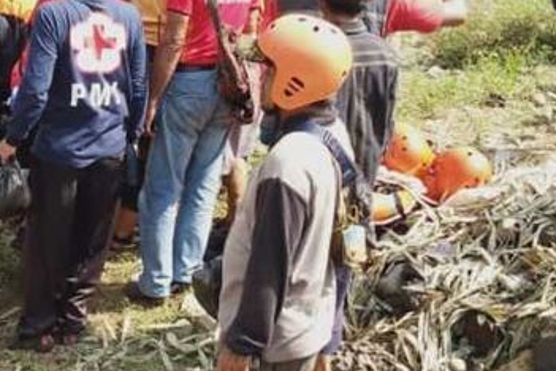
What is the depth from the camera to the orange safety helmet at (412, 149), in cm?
539.5
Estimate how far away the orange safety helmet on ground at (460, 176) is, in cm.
531.6
